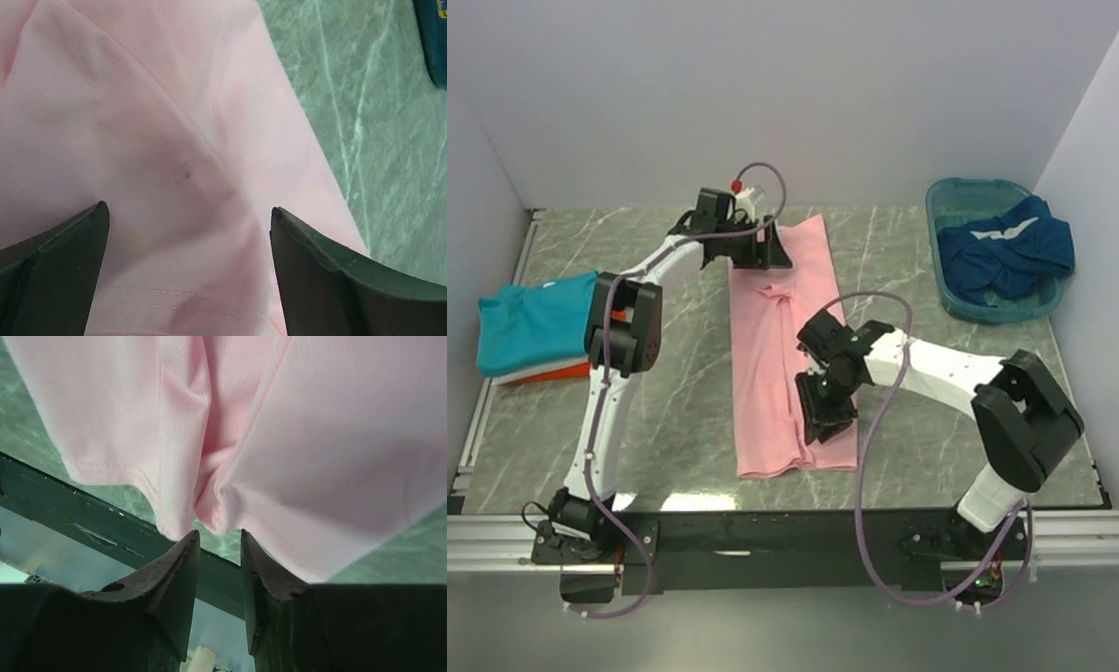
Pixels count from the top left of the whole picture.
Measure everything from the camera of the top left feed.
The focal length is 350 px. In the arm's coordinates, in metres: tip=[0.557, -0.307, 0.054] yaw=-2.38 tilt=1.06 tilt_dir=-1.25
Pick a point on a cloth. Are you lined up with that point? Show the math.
Cloth: at (177, 134)
Where the gripper would land if it went straight down: (162, 210)
Gap right in the picture ≈ 0.003 m
Gap up in the picture ≈ 0.035 m
Picture right, in the arm's axes = (cos(yaw), sin(yaw)) = (cos(-2.38), sin(-2.38)) = (-0.724, -0.690)
Picture up, in the arm's axes = (-sin(yaw), cos(yaw)) = (0.690, -0.724)
Move = gap right × picture right + gap up × picture up = 0.003 × (-0.724, -0.690) + 0.035 × (0.690, -0.724) = (0.022, -0.027) m
Target = tip + move = (0.557, -0.307) + (0.022, -0.027) = (0.579, -0.334) m
Length of the move = √(0.022² + (-0.027)²) = 0.035 m
Lined up (within 0.02 m)? 0.035 ≥ 0.02, so no
